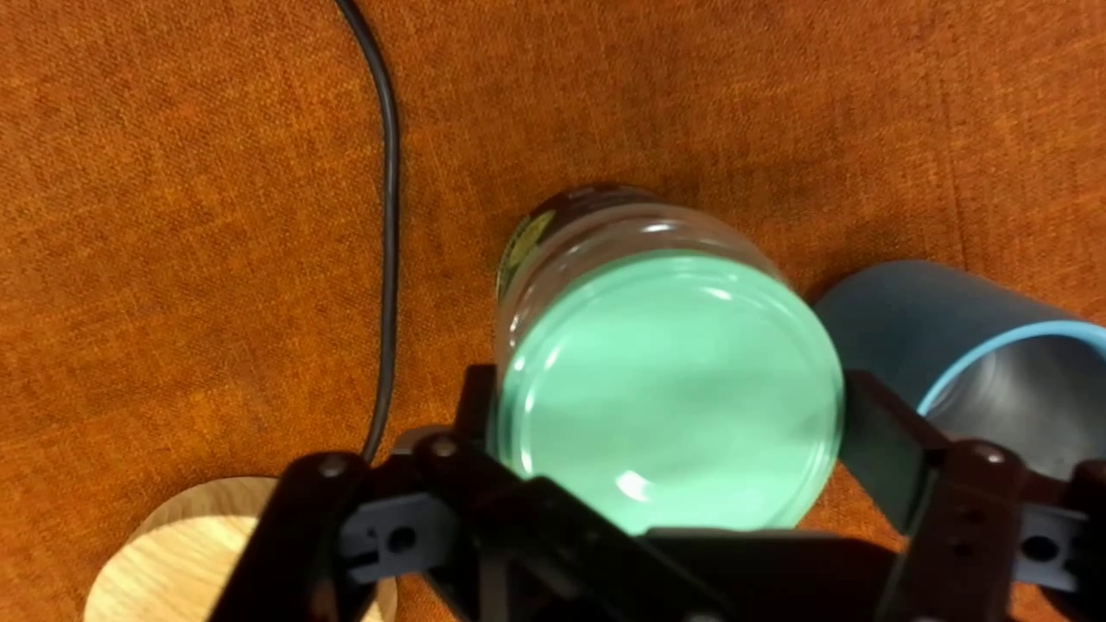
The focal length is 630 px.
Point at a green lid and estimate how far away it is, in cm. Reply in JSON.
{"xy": [674, 385], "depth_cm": 15.1}
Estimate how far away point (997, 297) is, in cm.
20.9
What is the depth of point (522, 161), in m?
0.25
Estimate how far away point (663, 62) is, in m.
0.24
